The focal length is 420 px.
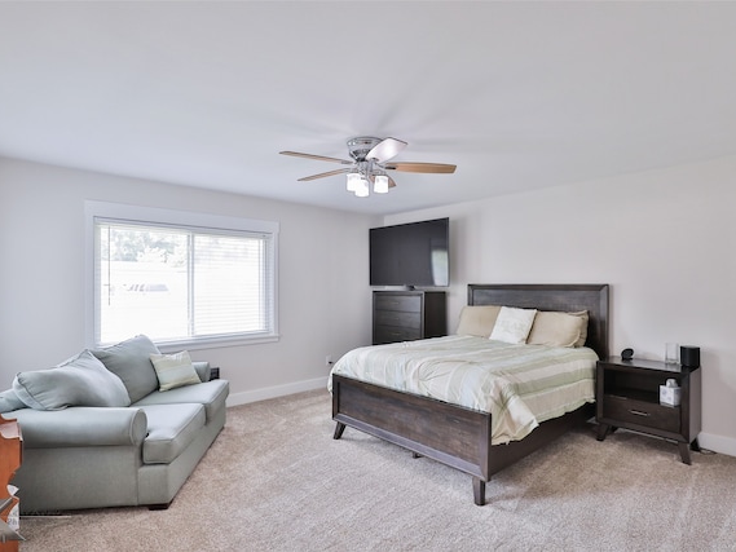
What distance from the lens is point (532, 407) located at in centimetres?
285

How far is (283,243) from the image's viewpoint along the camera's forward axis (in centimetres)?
515

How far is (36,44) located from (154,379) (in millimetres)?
2533

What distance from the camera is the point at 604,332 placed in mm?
3921

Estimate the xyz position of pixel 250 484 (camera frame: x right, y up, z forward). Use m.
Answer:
(-0.78, -1.39, 2.82)

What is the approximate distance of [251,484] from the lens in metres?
2.82

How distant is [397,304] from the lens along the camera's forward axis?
5371 mm

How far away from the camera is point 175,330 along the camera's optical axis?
439 cm

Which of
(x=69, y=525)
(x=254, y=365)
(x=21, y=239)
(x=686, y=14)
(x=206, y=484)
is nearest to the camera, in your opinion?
(x=686, y=14)

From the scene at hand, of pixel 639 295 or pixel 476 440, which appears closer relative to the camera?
pixel 476 440

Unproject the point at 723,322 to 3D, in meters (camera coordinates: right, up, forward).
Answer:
(2.85, -0.37, 3.29)

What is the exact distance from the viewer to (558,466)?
3053 millimetres

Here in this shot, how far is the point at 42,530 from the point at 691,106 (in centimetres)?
424

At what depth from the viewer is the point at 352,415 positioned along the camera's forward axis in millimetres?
3568

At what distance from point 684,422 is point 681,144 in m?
2.05

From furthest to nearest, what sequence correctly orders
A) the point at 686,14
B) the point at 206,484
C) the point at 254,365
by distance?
the point at 254,365
the point at 206,484
the point at 686,14

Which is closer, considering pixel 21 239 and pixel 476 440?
pixel 476 440

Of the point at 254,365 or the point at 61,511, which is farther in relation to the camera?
the point at 254,365

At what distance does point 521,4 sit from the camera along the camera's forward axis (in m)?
1.50

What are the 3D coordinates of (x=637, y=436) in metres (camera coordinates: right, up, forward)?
(2.35, -1.40, 3.61)

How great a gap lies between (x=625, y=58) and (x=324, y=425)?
3.56 metres

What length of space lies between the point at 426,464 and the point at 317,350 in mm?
2650

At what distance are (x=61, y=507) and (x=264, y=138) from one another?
8.29 ft
